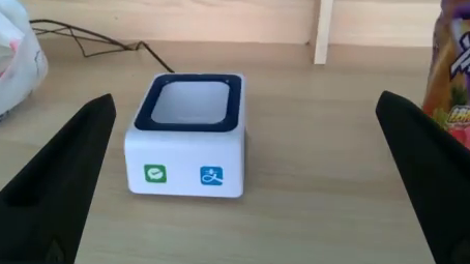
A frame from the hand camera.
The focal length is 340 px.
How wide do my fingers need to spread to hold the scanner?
9.5 cm
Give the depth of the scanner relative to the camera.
26.6 cm
